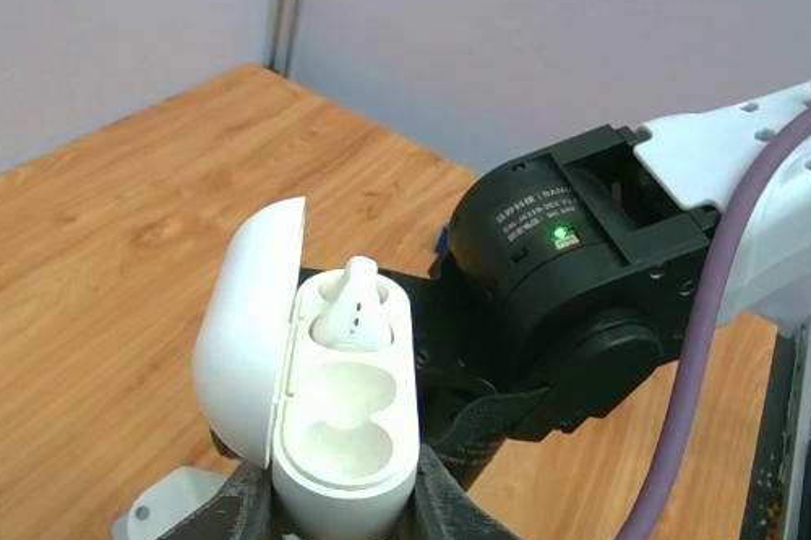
Input: Need depth of the white charging case located at (x=307, y=406) from the camera. Measure in centimetres.
Output: 11.6 cm
Input: how wide the white charging case located at (x=307, y=406) is? Measure in centimetres.
Output: 5.0 cm
